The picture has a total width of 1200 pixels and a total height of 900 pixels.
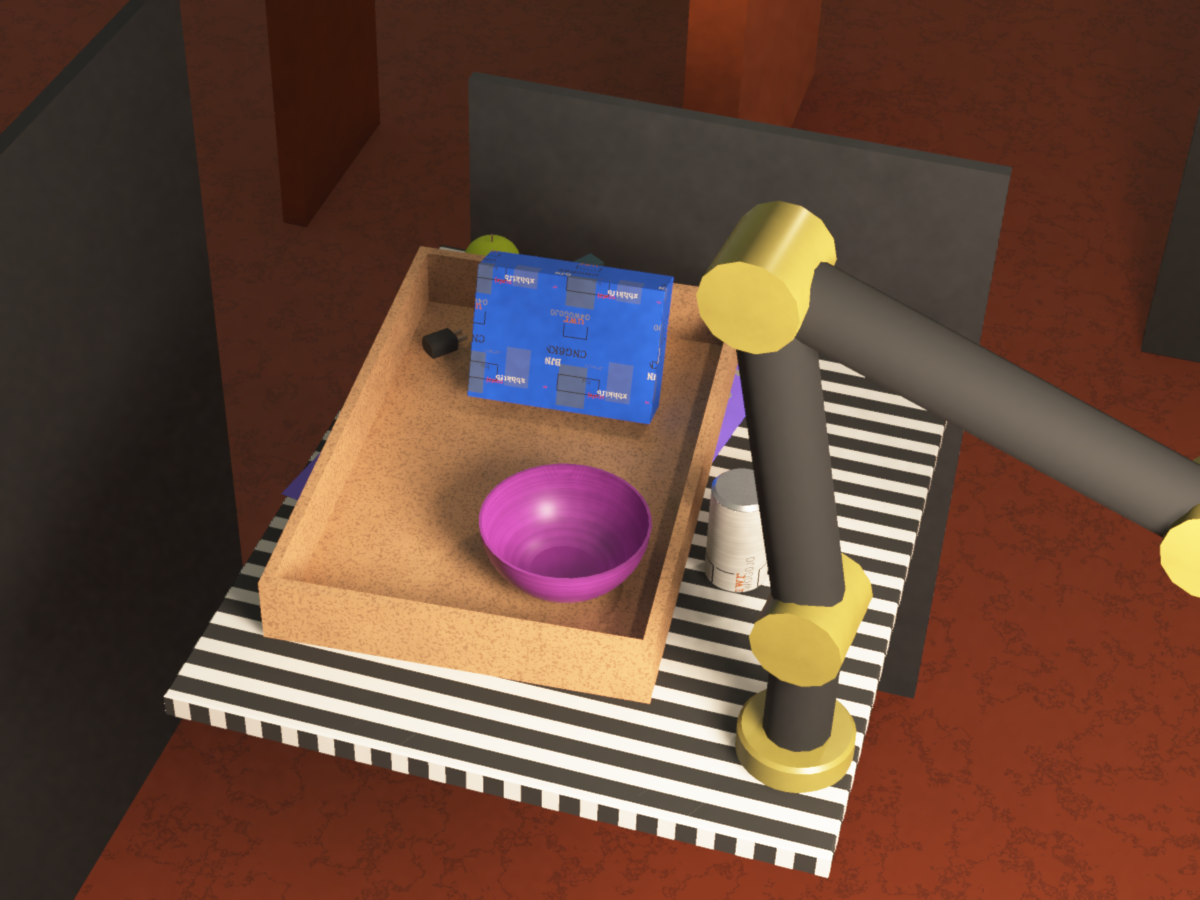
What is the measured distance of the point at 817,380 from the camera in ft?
5.764

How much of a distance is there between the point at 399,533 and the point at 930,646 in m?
1.227

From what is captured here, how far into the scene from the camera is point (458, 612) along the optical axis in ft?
6.789

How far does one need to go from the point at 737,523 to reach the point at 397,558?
36.7 centimetres

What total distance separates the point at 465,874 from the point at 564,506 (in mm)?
819

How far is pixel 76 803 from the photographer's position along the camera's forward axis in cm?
276.4

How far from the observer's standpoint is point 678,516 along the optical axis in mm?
2185

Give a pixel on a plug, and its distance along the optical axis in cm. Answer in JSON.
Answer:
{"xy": [442, 342], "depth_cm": 248.1}

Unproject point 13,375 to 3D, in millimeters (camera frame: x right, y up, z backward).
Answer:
(-655, 83, -2352)

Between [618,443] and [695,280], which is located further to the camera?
[695,280]

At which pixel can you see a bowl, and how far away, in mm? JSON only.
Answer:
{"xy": [565, 531], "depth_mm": 2254}

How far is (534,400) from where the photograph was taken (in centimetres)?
239.0

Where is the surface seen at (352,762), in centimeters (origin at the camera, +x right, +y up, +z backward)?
(-35.5, -44.8, -301.8)

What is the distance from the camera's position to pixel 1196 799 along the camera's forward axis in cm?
301.1

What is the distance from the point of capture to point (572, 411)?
2.386m

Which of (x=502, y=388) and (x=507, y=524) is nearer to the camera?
(x=507, y=524)

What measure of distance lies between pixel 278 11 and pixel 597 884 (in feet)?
5.643

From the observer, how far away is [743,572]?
2.185 metres

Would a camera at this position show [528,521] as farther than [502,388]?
No
